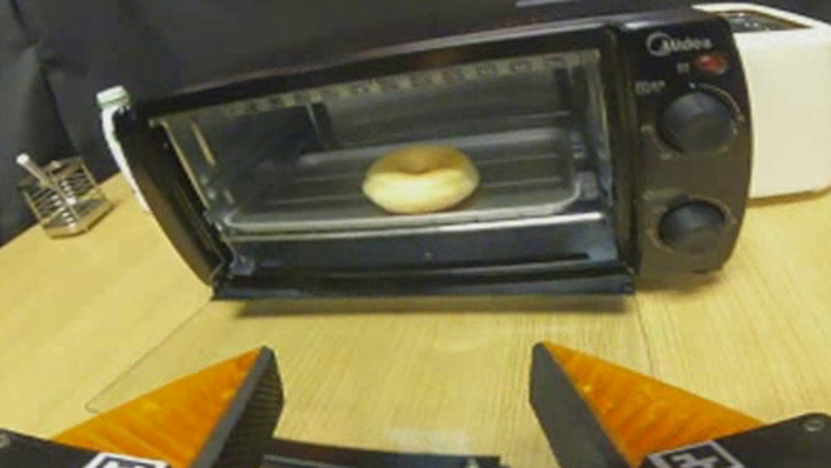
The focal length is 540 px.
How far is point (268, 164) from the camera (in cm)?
45.2
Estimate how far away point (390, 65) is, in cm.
26.2
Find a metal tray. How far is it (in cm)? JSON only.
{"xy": [307, 202], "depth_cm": 38.4}
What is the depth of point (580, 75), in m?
0.261
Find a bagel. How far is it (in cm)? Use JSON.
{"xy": [418, 182], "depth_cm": 32.2}
